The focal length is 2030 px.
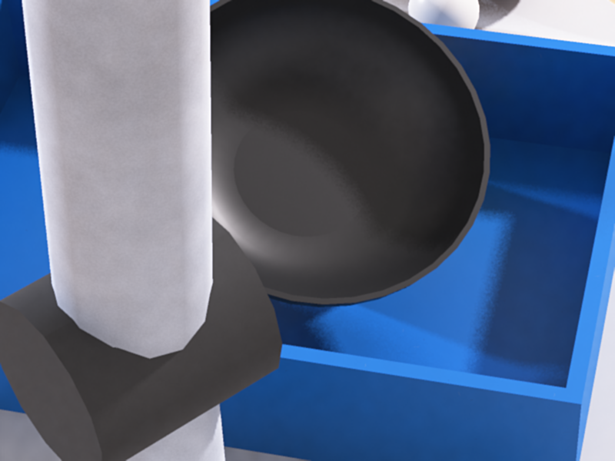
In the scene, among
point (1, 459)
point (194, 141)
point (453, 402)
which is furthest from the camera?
point (1, 459)

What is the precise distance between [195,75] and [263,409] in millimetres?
337

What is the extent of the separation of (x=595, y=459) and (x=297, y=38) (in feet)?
0.888

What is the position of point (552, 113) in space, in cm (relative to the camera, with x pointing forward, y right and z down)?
(115.3, 13.9, -6.7)

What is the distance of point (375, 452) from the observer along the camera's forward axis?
999 millimetres

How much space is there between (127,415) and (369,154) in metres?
0.328

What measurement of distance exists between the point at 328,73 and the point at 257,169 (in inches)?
2.68

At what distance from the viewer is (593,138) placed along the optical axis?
3.803ft

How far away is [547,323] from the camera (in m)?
1.072

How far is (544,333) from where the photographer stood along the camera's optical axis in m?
1.067

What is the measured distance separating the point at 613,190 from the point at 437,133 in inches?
3.86

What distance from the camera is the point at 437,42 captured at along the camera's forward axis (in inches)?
41.65

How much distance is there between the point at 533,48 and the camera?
1123mm

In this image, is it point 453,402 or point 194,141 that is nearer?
point 194,141

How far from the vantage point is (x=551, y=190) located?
1144mm

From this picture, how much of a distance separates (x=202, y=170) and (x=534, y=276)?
40.4 centimetres

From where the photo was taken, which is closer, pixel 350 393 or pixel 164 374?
pixel 164 374

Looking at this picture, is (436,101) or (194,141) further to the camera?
(436,101)

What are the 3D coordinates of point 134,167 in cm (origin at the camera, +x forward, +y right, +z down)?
(70.1, -6.0, -2.2)

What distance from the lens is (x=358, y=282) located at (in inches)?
40.52

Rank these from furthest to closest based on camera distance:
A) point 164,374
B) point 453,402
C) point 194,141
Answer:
point 453,402 → point 164,374 → point 194,141

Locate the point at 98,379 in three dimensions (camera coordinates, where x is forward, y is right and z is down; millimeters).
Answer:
(774, -80, 57)

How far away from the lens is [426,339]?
3.500ft
